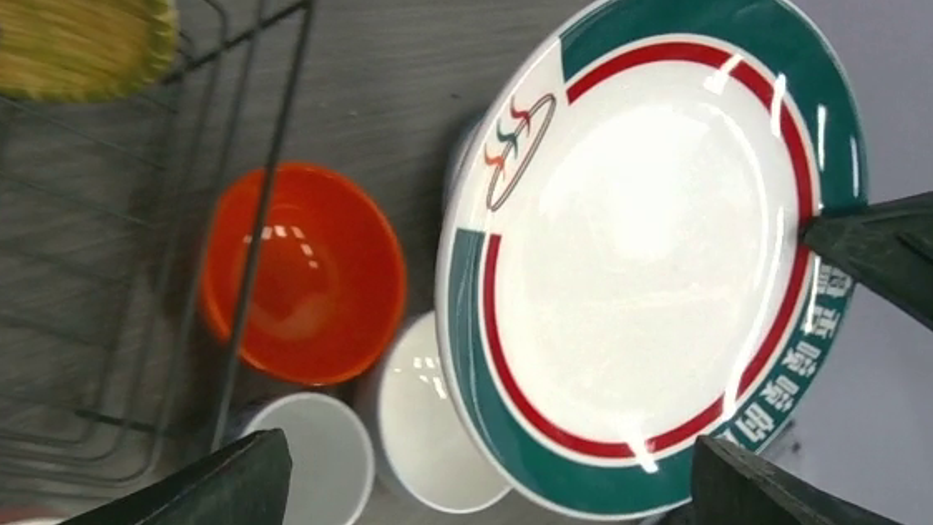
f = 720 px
If the robot shifts sideways to the camera's left, does it go away from or toward the dish rack at pixel (14, 371)?
[A] toward
[B] away from
=> A
To put the dish rack at pixel (14, 371) dead centre, is aiming the camera a bit more to the right the correct fix?
[A] yes
[B] no
=> B
